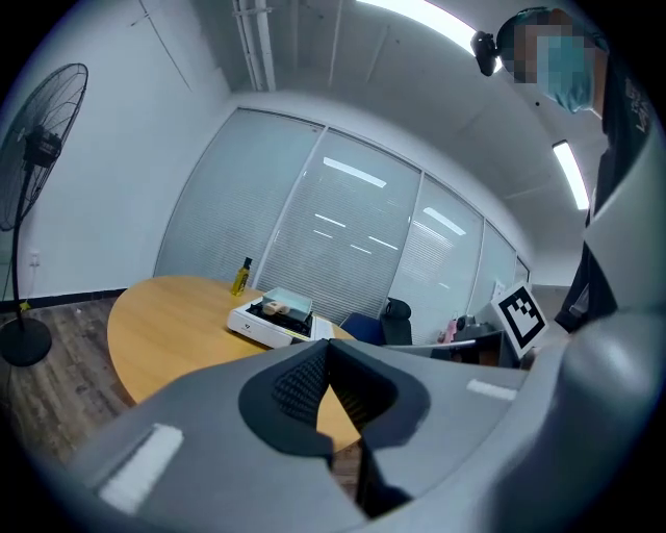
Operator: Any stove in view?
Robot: yes
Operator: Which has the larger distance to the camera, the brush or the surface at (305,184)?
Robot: I don't see any brush in this image.
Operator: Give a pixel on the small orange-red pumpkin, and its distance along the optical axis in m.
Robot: I don't see the small orange-red pumpkin anywhere in the frame.
